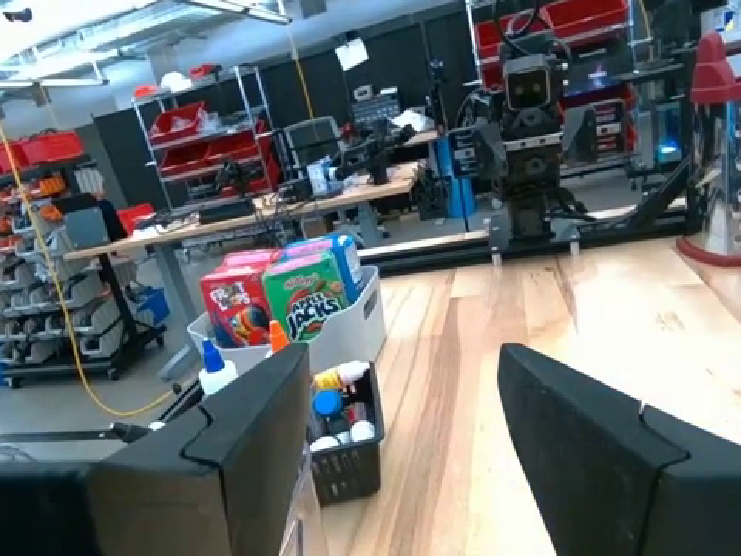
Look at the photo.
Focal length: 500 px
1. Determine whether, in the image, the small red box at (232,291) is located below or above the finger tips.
above
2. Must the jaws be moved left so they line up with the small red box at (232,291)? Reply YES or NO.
YES
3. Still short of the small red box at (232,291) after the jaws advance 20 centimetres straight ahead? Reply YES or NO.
YES
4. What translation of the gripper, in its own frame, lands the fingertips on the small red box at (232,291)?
15.0 centimetres left / 13.5 centimetres down / 40.2 centimetres forward
